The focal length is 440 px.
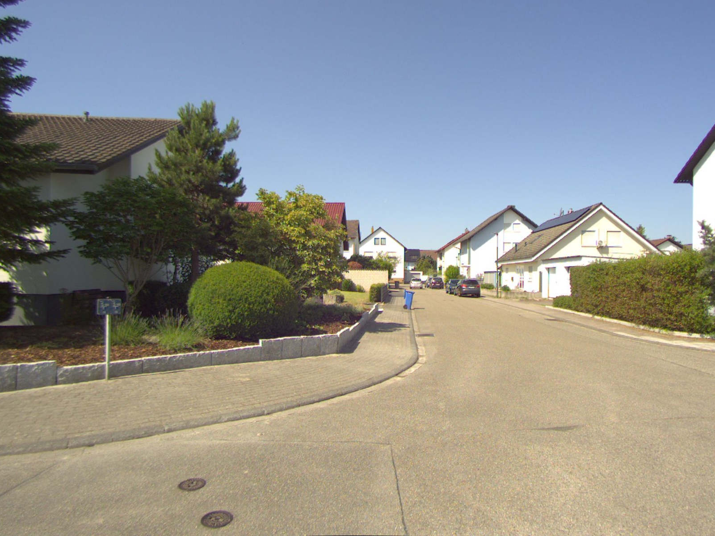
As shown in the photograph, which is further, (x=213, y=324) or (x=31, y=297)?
(x=31, y=297)

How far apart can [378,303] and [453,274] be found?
160 feet

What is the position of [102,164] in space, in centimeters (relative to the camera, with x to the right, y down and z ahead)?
(-660, -257, 1142)

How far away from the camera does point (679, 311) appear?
12758 millimetres

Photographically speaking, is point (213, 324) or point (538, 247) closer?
point (213, 324)

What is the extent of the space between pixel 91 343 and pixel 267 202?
6.23 m

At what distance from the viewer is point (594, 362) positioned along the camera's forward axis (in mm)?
7980

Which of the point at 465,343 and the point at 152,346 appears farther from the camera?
the point at 465,343

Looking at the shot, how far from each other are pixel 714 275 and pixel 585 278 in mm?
6213

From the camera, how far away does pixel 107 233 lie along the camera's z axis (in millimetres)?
9476

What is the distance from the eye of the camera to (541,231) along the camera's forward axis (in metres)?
42.0

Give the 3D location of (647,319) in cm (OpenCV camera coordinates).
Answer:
(909, 156, 1373)

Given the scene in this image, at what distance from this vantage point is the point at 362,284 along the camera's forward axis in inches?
1396

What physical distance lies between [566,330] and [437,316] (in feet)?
16.2

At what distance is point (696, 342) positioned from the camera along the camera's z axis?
35.6 ft

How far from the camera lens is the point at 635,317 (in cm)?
1455

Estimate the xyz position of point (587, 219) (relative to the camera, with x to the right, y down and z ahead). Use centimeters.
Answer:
(1932, -387, 3683)

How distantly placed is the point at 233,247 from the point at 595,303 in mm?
14078

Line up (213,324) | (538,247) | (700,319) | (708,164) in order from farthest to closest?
(538,247), (708,164), (700,319), (213,324)

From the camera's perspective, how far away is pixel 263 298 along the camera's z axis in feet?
27.8

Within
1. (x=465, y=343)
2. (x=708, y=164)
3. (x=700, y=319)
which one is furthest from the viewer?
(x=708, y=164)

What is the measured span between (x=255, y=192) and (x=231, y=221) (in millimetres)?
1047

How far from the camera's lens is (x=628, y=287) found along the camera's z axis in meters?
14.6
